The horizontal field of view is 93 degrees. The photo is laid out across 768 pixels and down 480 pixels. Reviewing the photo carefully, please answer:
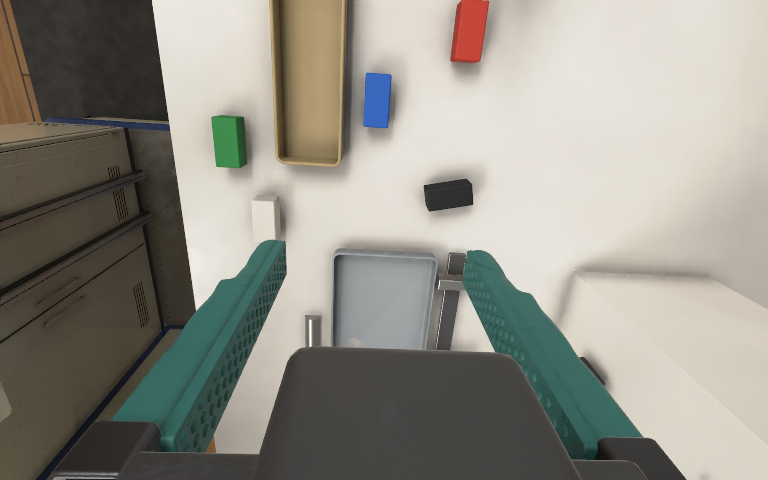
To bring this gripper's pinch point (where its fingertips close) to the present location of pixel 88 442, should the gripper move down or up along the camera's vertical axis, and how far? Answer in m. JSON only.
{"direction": "down", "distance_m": 0.026}

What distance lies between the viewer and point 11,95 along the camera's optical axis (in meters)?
1.255

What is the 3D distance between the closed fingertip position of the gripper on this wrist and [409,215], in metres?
0.355

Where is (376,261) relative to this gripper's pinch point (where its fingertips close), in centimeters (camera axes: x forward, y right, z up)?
(37.2, -0.8, -2.2)

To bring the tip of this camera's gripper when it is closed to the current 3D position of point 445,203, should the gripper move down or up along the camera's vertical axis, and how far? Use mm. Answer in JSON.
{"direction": "up", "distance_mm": 58}

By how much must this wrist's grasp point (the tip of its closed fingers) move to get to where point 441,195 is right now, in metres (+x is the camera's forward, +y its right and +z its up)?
(0.309, 0.078, 0.068)

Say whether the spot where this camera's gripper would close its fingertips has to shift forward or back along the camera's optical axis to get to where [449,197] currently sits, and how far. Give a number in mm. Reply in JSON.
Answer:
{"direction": "forward", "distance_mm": 311}

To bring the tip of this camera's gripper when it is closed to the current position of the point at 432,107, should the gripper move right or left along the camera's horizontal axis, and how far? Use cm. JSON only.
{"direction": "right", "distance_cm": 6.5}

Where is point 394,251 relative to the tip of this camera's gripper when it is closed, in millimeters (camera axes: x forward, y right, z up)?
(363, 18, -7)

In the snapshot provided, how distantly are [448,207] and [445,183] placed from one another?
3.3cm

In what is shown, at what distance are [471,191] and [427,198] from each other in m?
0.057

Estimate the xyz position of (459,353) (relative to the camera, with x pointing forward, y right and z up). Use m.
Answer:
(0.050, 0.010, -0.015)

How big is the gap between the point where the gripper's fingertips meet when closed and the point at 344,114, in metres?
0.345

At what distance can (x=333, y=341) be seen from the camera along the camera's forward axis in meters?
0.585

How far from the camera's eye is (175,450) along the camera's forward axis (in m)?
0.072

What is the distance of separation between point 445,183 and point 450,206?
0.033m

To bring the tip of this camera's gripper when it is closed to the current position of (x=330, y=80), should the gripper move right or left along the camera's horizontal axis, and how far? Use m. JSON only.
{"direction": "left", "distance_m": 0.062}

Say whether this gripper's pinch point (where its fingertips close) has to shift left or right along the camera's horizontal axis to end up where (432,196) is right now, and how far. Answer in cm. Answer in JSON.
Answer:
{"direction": "right", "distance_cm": 6.6}

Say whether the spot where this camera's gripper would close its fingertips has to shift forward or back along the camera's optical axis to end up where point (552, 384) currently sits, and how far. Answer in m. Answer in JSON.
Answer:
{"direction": "back", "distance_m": 0.077}

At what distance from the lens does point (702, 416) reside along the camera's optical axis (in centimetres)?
33.6
